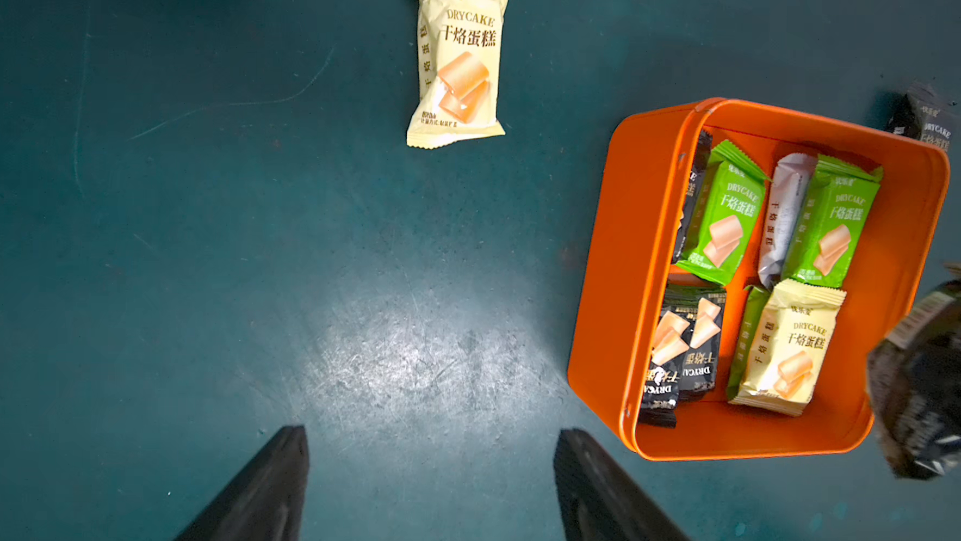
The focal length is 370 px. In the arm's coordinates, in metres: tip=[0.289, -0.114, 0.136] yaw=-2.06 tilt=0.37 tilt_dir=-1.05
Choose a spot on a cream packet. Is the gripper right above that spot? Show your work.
Cream packet: at (462, 12)
Going straight down, the gripper lands at: (391, 301)
Error right in the image ~ 0.037 m
Error up in the image ~ 0.143 m
Image right, in the arm's axes = (cos(yaw), sin(yaw)) = (cos(-2.06), sin(-2.06)) = (-0.470, -0.883)
Image up, in the arm's axes = (-sin(yaw), cos(yaw)) = (0.883, -0.470)
Move = error right * image right + error up * image up = 0.037 * (-0.470, -0.883) + 0.143 * (0.883, -0.470) = (0.109, -0.100) m
New position = tip + move = (0.289, -0.114) + (0.109, -0.100) = (0.398, -0.214) m
Distance to move = sqrt(0.109**2 + (-0.100)**2) = 0.148 m
Lined up (within 0.02 m)? 0.148 >= 0.02, so no
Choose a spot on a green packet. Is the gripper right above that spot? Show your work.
Green packet: at (843, 187)
Going straight down, the gripper lands at: (391, 301)
Error right in the image ~ 0.276 m
Error up in the image ~ 0.061 m
Image right, in the arm's axes = (cos(yaw), sin(yaw)) = (cos(-2.06), sin(-2.06)) = (-0.470, -0.883)
Image up, in the arm's axes = (-sin(yaw), cos(yaw)) = (0.883, -0.470)
Move = error right * image right + error up * image up = 0.276 * (-0.470, -0.883) + 0.061 * (0.883, -0.470) = (-0.076, -0.272) m
New position = tip + move = (0.289, -0.114) + (-0.076, -0.272) = (0.213, -0.386) m
Distance to move = sqrt((-0.076)**2 + (-0.272)**2) = 0.282 m
Lined up (within 0.02 m)? 0.282 >= 0.02, so no
